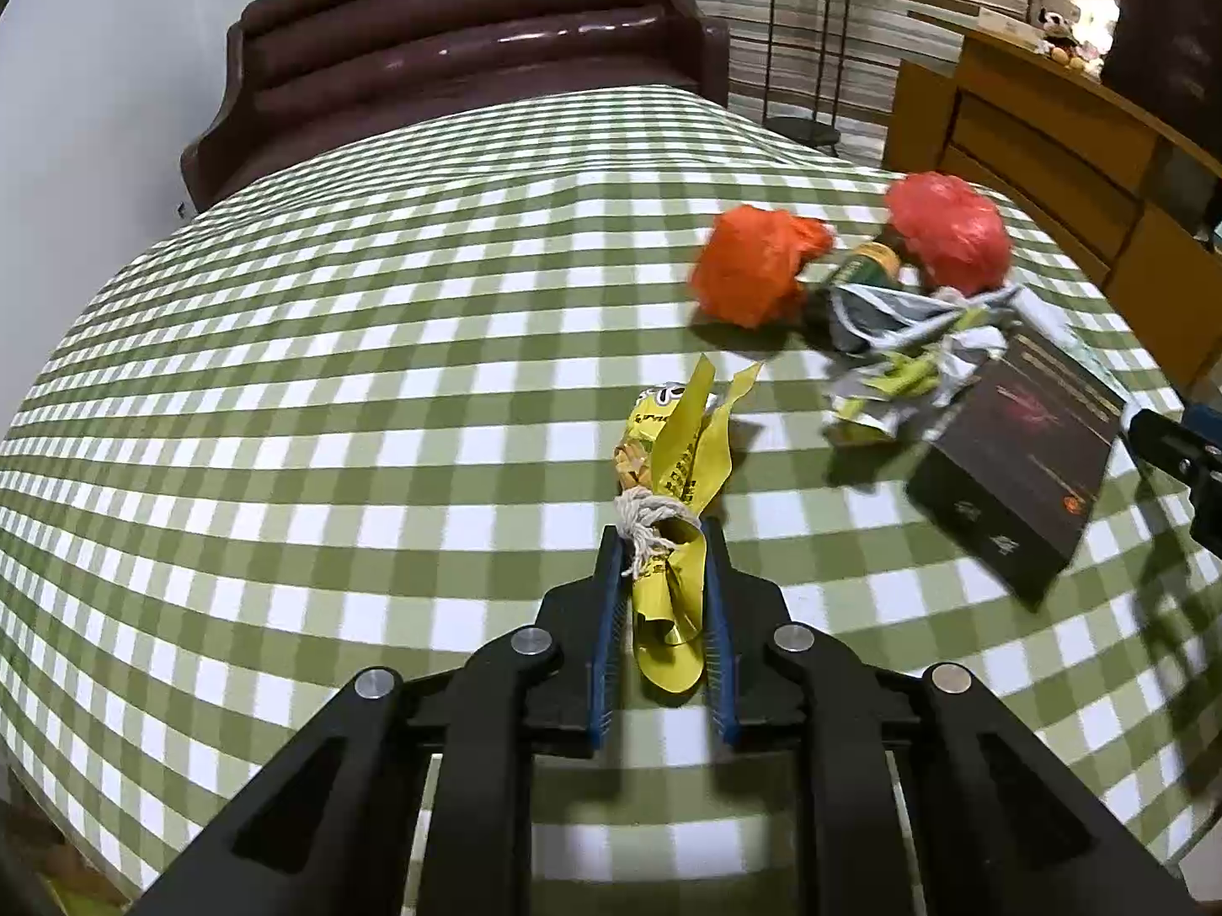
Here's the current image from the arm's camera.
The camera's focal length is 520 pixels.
- hey, in this photo is the green checked cloth located at (322, 442) on the left or right side of the red bag located at (949, 226)?
- Left.
- If the robot picked up the red bag located at (949, 226) and carried it over to the yellow wrapper, would it move up or down in the image?
- Down.
- Using the wrist camera's axes, express the position of the orange bag located at (753, 256) relative to the yellow wrapper located at (687, 460) as left/right, up/down and forward/back distances. Use centimeters.
- 2.4 centimetres to the right / 6.3 centimetres up / 3.7 centimetres forward.
- Using the red bag located at (949, 226) as the baseline, is the yellow wrapper closer to the camera or farther from it?
- Closer.
- Is the orange bag located at (753, 256) over 1 centimetre across?
- Yes.
